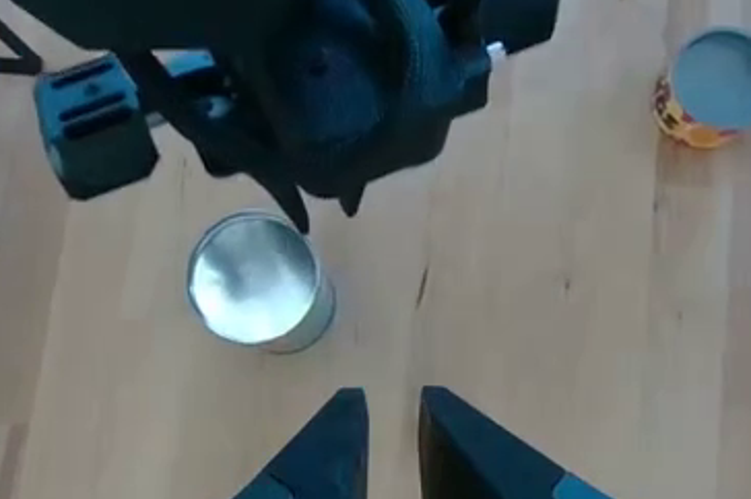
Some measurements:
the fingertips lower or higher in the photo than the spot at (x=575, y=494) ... higher
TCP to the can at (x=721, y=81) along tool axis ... 32.3 cm
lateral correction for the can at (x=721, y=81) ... right
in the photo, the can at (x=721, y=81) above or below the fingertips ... above
